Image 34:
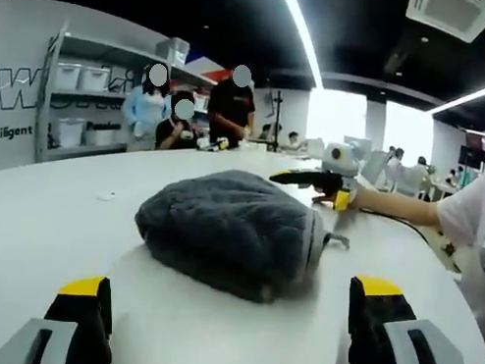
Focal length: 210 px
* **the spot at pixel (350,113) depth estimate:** 525 centimetres
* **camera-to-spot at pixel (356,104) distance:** 514 centimetres
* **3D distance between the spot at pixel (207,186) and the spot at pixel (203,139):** 128 centimetres
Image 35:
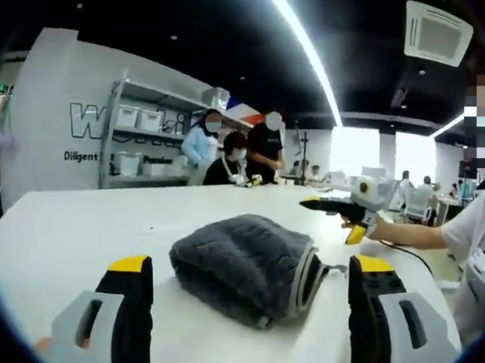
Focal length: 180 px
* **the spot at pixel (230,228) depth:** 21 centimetres
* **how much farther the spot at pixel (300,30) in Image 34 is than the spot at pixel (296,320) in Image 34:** 220 centimetres
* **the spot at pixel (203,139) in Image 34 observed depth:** 141 centimetres
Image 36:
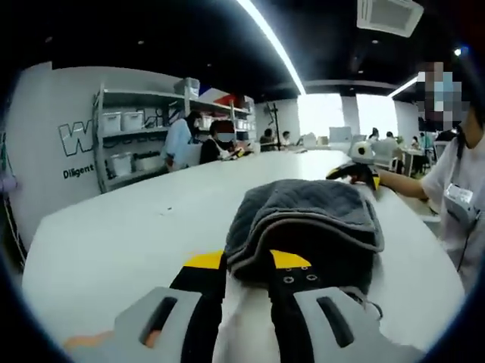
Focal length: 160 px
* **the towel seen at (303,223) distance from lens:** 13 centimetres
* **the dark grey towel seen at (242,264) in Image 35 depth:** 15 centimetres
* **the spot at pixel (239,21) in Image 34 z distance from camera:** 271 centimetres
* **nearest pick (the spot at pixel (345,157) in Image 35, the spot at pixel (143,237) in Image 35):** the spot at pixel (143,237) in Image 35
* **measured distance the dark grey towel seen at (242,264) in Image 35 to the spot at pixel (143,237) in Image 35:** 26 centimetres
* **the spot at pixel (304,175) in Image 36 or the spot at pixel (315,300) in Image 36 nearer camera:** the spot at pixel (315,300) in Image 36
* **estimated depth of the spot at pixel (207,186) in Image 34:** 20 centimetres
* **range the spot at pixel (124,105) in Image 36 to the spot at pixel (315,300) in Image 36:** 295 centimetres
